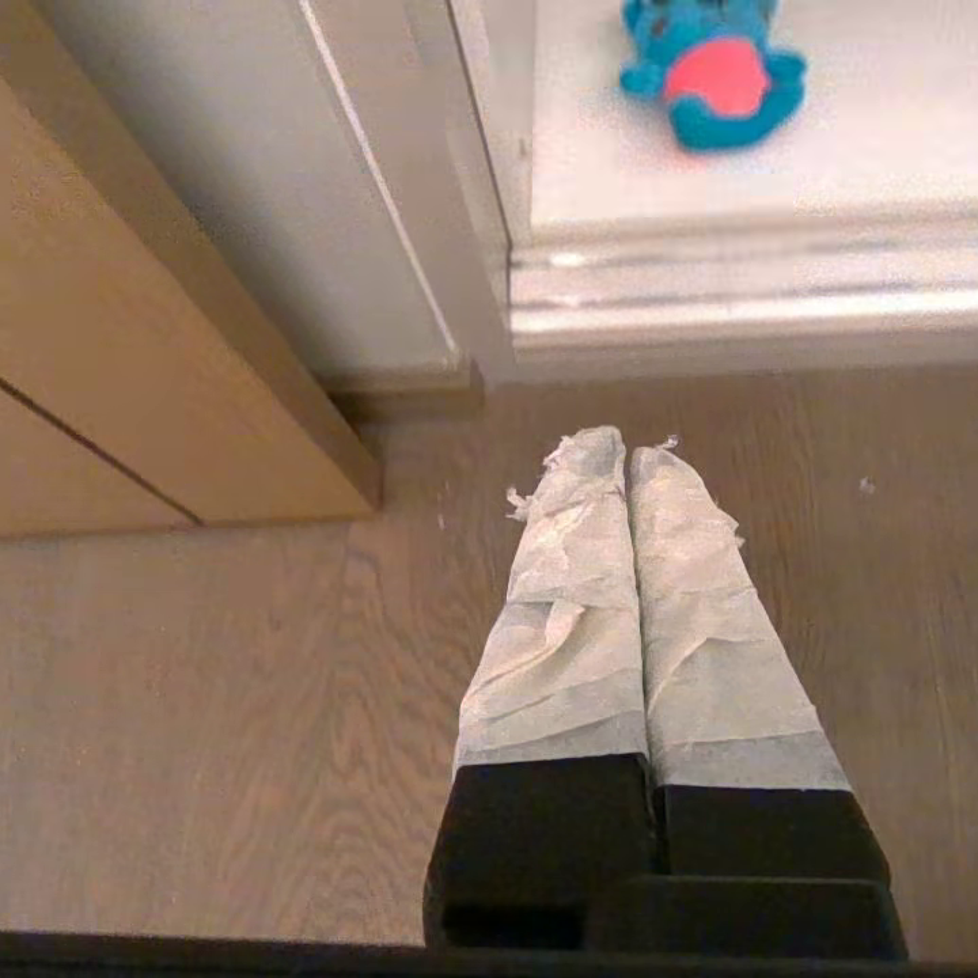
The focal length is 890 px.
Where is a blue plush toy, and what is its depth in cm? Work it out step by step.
Location: (728, 83)
Edges: (621, 75), (803, 75)
Span in pixels = 803 - 621 = 182 px
Actual span: about 14.5 cm
Distance from the camera = focal length * actual span / span in pixels = 890 * 14.5 / 182 = 70.9 cm
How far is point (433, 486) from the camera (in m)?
0.743
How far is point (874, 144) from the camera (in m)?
0.719
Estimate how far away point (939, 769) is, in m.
0.620
